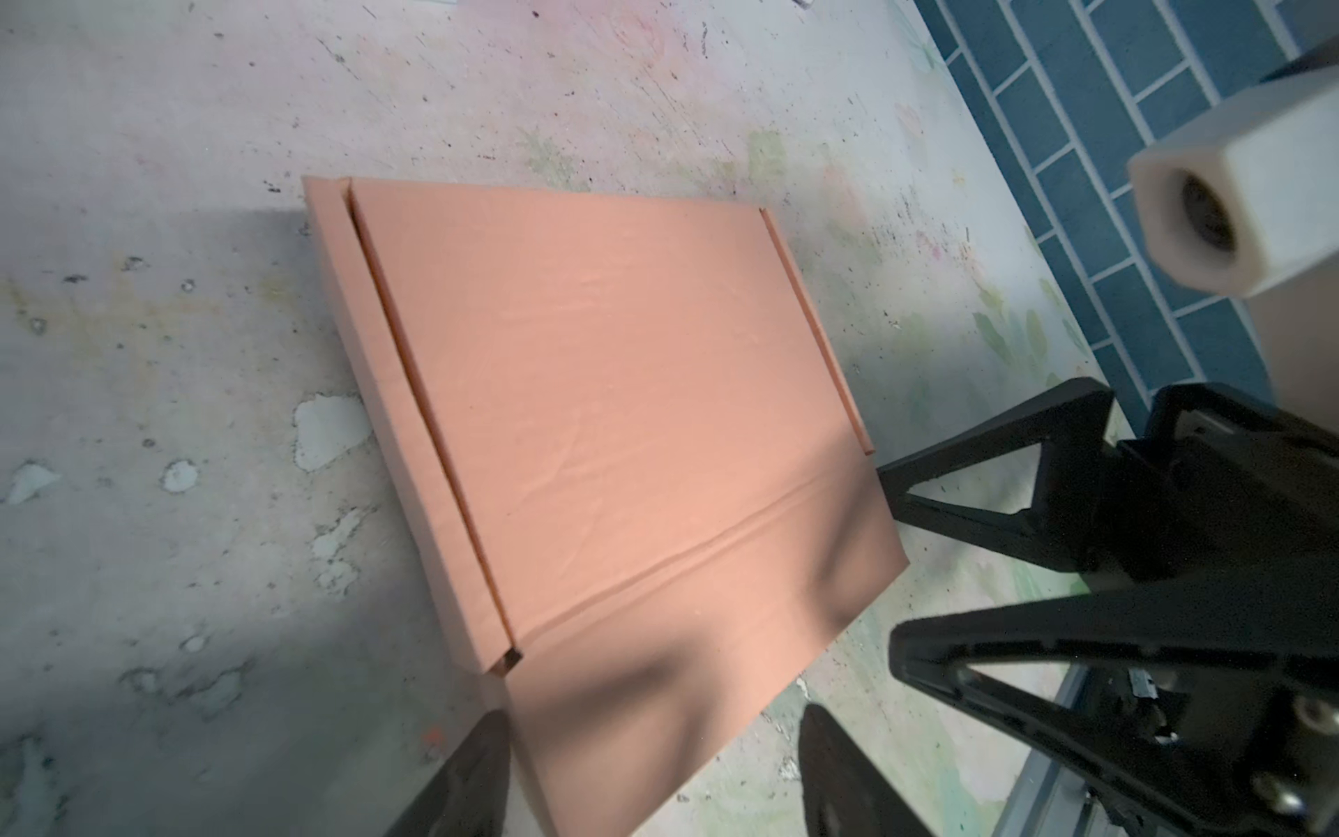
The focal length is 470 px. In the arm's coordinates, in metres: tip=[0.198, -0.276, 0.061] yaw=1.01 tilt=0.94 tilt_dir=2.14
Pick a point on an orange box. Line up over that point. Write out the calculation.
Orange box: at (611, 408)
Going straight down, the gripper lands at: (623, 722)
Error right in the picture ≈ -0.004 m
Error up in the picture ≈ 0.069 m
Picture right, in the arm's axes = (cos(yaw), sin(yaw)) = (cos(1.01), sin(1.01)) = (0.532, 0.847)
Picture up, in the arm's axes = (-sin(yaw), cos(yaw)) = (-0.847, 0.532)
Move = error right × picture right + error up × picture up = -0.004 × (0.532, 0.847) + 0.069 × (-0.847, 0.532) = (-0.061, 0.033) m
Goal = tip + move = (0.198, -0.276) + (-0.061, 0.033) = (0.137, -0.243) m
Length of the move = √((-0.061)² + 0.033²) = 0.069 m
Already lined up (within 0.02 m)? 0.069 ≥ 0.02, so no
